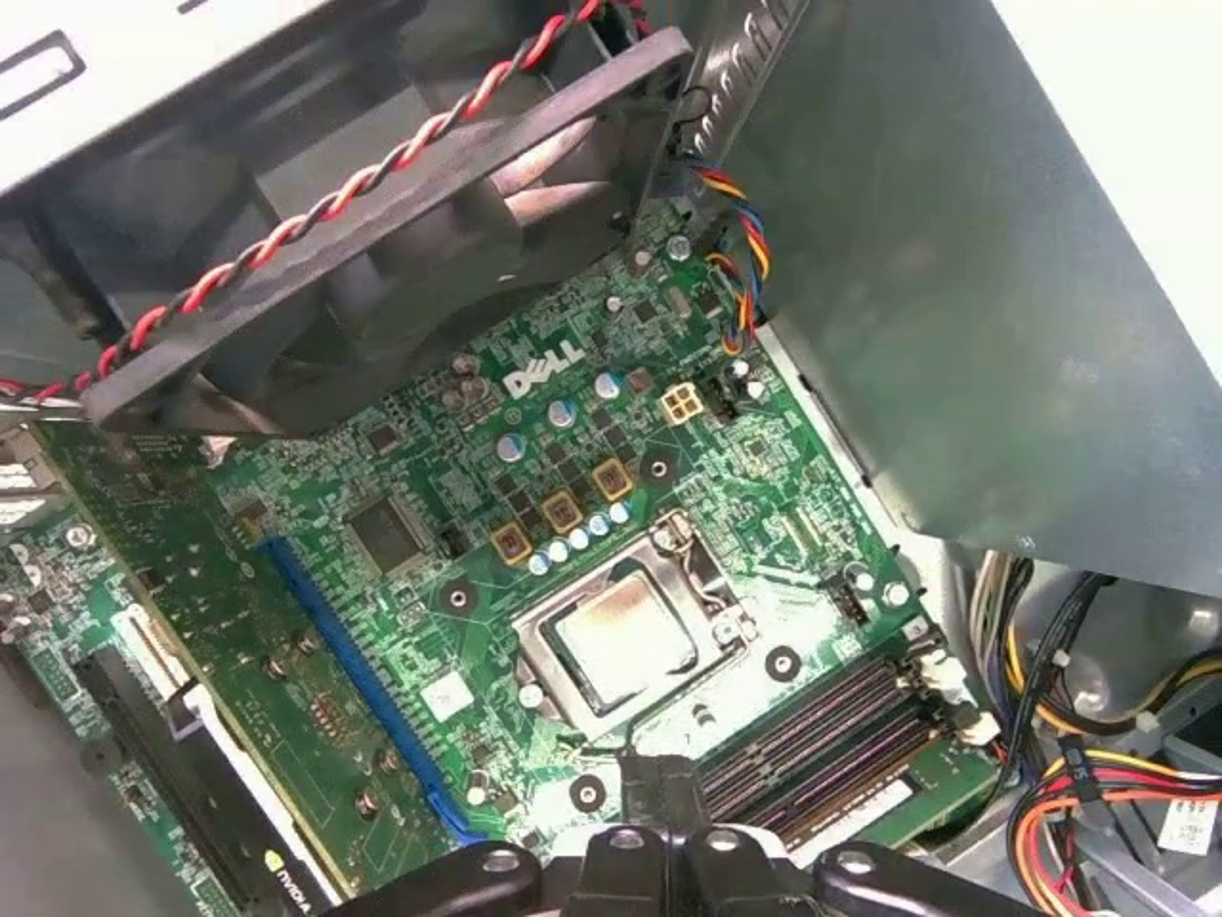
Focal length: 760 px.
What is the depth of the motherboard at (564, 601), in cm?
23.6
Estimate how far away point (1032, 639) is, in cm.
25.9
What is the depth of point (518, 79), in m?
0.094
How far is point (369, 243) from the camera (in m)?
0.094
